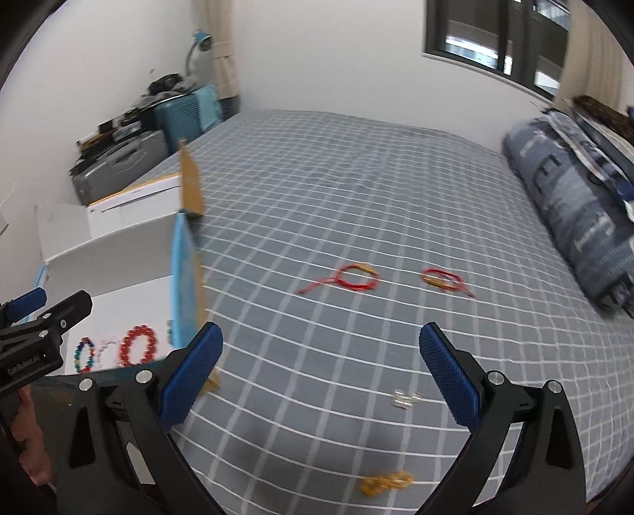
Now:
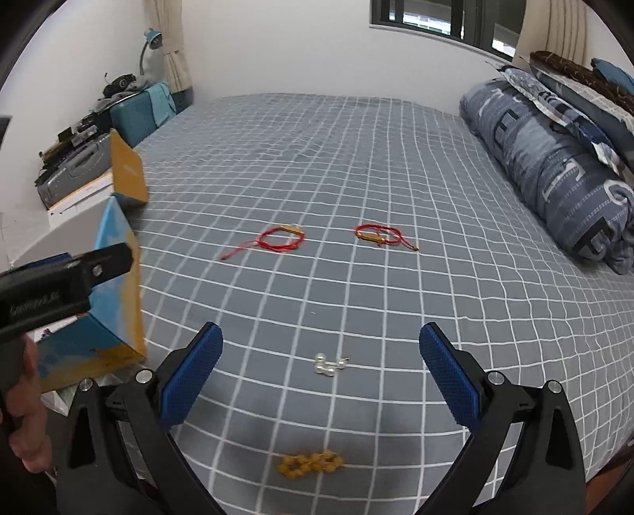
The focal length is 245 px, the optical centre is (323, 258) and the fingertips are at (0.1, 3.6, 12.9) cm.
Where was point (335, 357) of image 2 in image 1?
[410, 392]
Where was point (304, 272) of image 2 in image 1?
[380, 313]
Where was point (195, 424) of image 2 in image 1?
[280, 454]
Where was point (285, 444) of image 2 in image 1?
[366, 467]
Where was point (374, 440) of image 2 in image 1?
[435, 461]
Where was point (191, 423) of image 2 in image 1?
[276, 453]
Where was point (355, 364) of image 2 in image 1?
[427, 399]
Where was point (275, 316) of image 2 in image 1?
[357, 354]
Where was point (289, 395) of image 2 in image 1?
[371, 425]
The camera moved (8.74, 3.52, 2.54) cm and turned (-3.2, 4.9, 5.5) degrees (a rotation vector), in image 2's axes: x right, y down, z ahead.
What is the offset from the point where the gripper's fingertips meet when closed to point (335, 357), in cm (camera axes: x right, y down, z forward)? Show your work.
Same point in image 1: (410, 392)
Lens distortion: too large to triangulate
Depth ≈ 25.1 cm
Right of the camera ≈ 1.3 cm
Down from the camera ≈ 10.7 cm
Offset = (right, down, depth) − fingertips = (1.3, 10.7, 25.1) − (0.1, 3.6, 12.9) = (1.2, 7.1, 12.2) cm
Between the fingers? no
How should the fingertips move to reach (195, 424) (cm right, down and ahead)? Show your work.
Same point in image 1: (280, 454)
Lens distortion: too large to triangulate
Depth ≈ 18.3 cm
Right of the camera ≈ -13.3 cm
Down from the camera ≈ 17.2 cm
Offset = (right, down, depth) − fingertips = (-13.3, 17.2, 18.3) − (0.1, 3.6, 12.9) = (-13.4, 13.6, 5.4) cm
Between the fingers? no
